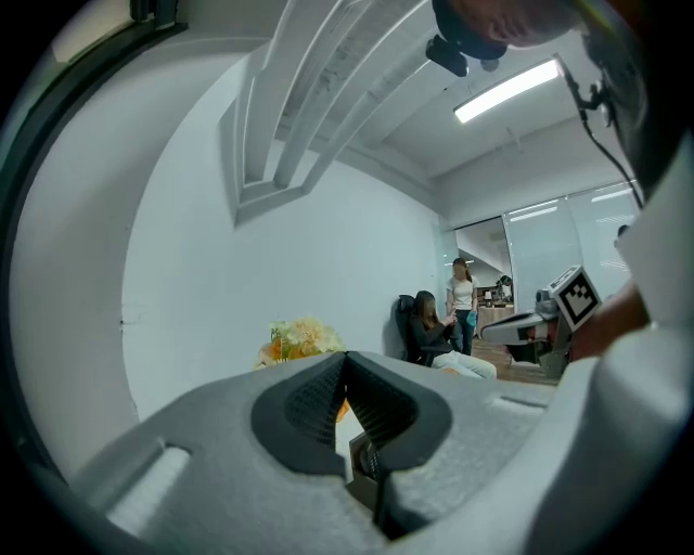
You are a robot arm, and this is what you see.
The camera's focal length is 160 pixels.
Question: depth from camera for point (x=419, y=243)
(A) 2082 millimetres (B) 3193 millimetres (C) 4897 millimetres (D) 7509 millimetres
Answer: (A) 2082 millimetres

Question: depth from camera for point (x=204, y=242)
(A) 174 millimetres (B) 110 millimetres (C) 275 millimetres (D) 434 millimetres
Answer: (D) 434 millimetres

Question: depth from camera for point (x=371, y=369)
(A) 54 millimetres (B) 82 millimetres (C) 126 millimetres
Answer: (B) 82 millimetres

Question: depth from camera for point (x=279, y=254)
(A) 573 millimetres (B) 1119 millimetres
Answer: (B) 1119 millimetres

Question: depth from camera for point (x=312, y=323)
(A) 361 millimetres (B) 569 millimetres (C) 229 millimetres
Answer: (C) 229 millimetres

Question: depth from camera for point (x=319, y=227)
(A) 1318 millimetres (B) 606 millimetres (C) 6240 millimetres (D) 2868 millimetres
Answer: (A) 1318 millimetres

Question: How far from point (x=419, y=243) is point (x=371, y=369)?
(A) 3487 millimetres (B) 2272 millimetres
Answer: (B) 2272 millimetres

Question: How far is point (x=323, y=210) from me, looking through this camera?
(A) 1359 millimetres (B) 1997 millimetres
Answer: (A) 1359 millimetres

